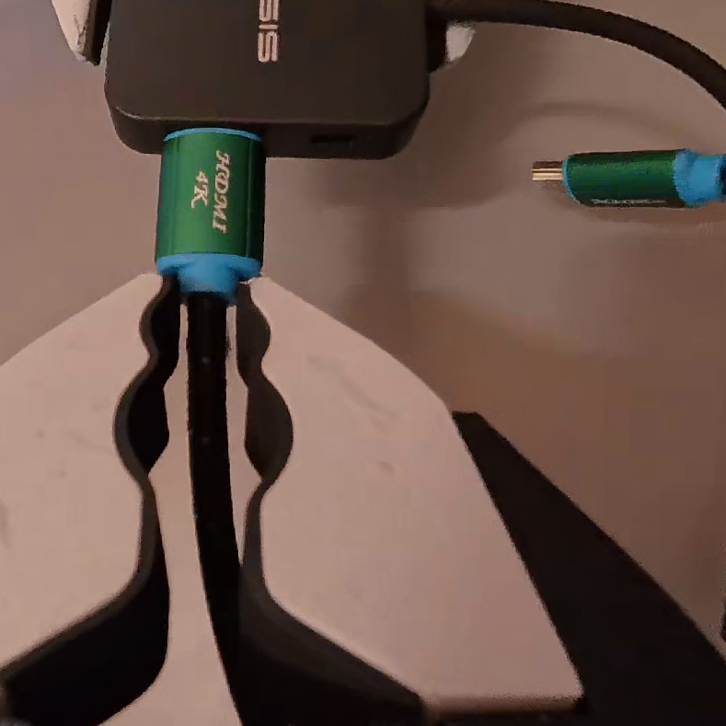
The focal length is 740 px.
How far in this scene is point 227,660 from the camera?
11.3cm

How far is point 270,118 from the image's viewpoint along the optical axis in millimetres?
135

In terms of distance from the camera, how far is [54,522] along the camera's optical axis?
7.3cm

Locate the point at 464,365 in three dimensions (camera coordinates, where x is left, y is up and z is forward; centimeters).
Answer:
(-2.6, 0.0, 24.0)

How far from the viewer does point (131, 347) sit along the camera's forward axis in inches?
3.96

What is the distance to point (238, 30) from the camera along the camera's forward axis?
5.41 inches

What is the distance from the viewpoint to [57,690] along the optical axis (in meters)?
0.062

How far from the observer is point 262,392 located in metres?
0.098

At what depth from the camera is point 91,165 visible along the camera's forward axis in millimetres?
259

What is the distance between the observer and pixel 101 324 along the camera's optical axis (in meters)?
0.104
